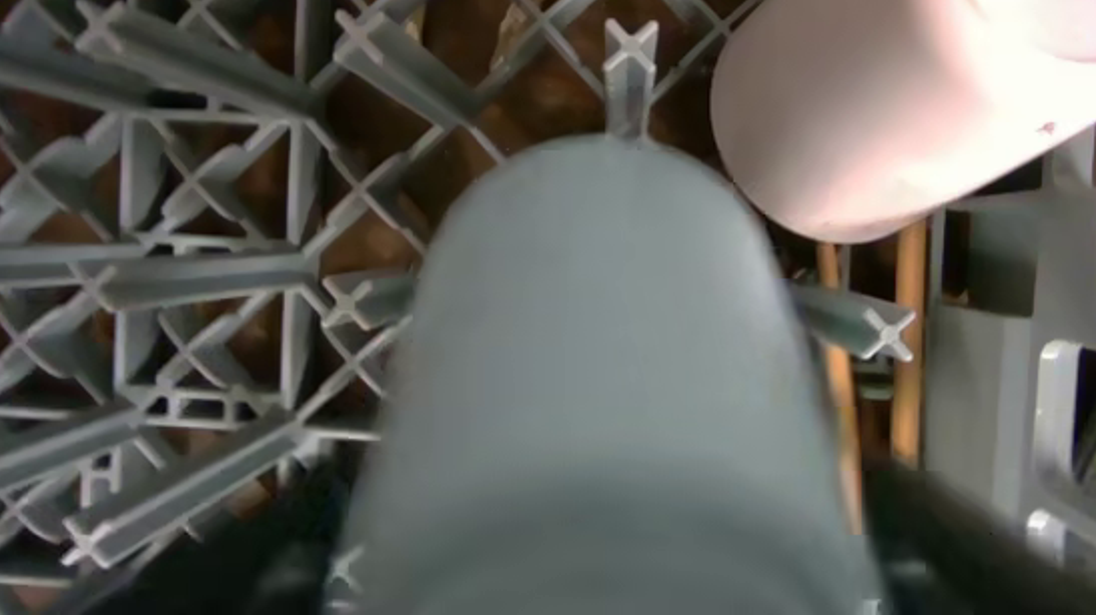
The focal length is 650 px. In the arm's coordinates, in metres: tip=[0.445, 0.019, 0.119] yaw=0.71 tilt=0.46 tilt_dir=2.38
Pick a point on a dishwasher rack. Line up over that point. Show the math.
Dishwasher rack: at (167, 195)
Going straight down, the gripper lands at: (621, 358)
Offset right in the picture: about -0.153 m
Offset up in the picture: about 0.054 m
Picture right, in the arm's axes = (cos(yaw), sin(yaw)) = (cos(0.71), sin(0.71)) = (0.758, 0.652)
Picture up, in the arm's axes = (-sin(yaw), cos(yaw)) = (-0.652, 0.758)
Move = offset right * picture right + offset up * picture up = -0.153 * (0.758, 0.652) + 0.054 * (-0.652, 0.758) = (-0.151, -0.059) m
Target = tip + move = (0.445, 0.019) + (-0.151, -0.059) = (0.294, -0.040) m
Length of the move = sqrt((-0.151)^2 + (-0.059)^2) = 0.162 m
Already lined up (within 0.02 m)? 0.162 >= 0.02, so no
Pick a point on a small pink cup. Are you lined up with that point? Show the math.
Small pink cup: at (966, 55)
Going straight down, the gripper lands at: (621, 358)
Offset right in the picture: about 0.060 m
Offset up in the picture: about 0.068 m
Picture right, in the arm's axes = (cos(yaw), sin(yaw)) = (cos(0.71), sin(0.71)) = (0.758, 0.652)
Picture up, in the arm's axes = (-sin(yaw), cos(yaw)) = (-0.652, 0.758)
Move = offset right * picture right + offset up * picture up = 0.060 * (0.758, 0.652) + 0.068 * (-0.652, 0.758) = (0.001, 0.091) m
Target = tip + move = (0.445, 0.019) + (0.001, 0.091) = (0.446, 0.110) m
Length of the move = sqrt(0.001^2 + 0.091^2) = 0.091 m
Lined up (within 0.02 m)? 0.091 >= 0.02, so no
